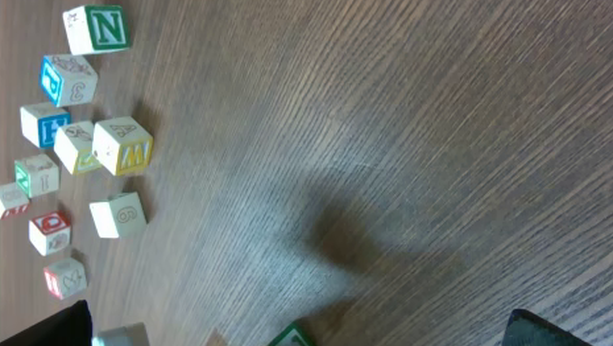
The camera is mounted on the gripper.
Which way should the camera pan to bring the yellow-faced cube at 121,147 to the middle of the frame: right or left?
left
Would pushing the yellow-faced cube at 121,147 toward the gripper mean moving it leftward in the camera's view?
no
